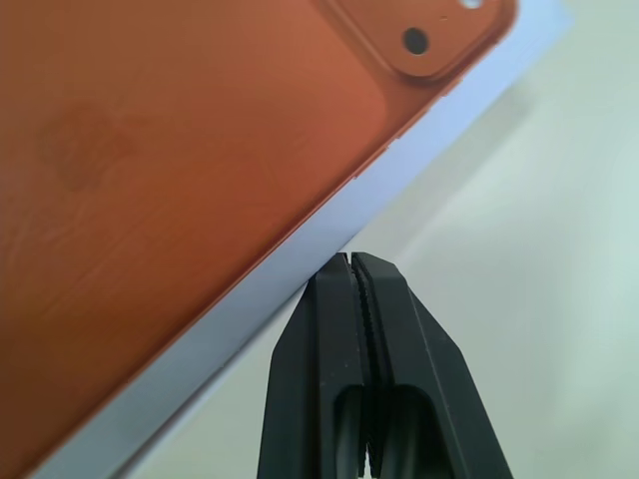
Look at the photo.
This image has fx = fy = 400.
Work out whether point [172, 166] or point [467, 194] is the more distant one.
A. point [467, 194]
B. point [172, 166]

A

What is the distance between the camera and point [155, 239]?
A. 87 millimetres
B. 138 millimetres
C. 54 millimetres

A

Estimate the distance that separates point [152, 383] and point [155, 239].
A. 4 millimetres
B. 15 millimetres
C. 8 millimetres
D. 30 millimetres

D

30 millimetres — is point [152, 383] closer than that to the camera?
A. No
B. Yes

A

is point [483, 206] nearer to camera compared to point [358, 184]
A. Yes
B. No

B

